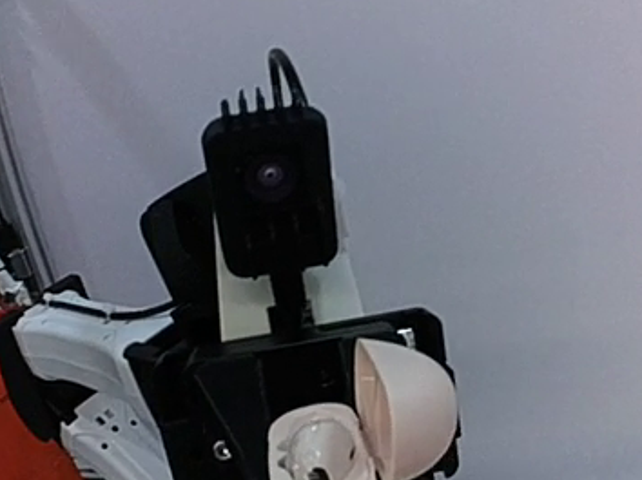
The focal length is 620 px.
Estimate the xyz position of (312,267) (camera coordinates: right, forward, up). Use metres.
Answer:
(-0.002, 0.189, -0.008)

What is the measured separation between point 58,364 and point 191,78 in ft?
0.90

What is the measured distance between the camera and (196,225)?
261mm

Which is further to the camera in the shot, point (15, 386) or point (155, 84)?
point (155, 84)

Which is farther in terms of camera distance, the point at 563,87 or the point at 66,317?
the point at 563,87

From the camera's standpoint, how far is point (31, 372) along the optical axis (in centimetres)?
45.9

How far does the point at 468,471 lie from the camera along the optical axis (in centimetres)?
64.9

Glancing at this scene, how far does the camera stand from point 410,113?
1.708 ft

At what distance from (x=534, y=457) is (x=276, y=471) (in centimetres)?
59.8

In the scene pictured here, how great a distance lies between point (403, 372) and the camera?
11.4 centimetres

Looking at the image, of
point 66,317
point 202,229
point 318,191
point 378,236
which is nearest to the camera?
point 318,191

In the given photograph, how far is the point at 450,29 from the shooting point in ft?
1.60

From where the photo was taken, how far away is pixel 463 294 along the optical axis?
0.57 meters

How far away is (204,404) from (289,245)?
0.177ft

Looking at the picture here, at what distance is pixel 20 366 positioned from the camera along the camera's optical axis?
0.46 meters

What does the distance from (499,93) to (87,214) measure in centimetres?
42.1

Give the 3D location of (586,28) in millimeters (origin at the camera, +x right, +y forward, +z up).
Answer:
(217, 465, 182)

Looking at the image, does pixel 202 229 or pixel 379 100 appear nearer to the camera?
pixel 202 229

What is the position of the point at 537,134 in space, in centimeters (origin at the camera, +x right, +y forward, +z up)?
(18.5, 50.6, 9.3)

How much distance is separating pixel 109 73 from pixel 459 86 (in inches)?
12.77

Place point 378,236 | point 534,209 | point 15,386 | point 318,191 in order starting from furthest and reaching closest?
point 378,236, point 534,209, point 15,386, point 318,191

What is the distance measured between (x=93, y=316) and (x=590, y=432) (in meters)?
0.51

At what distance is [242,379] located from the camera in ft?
0.57
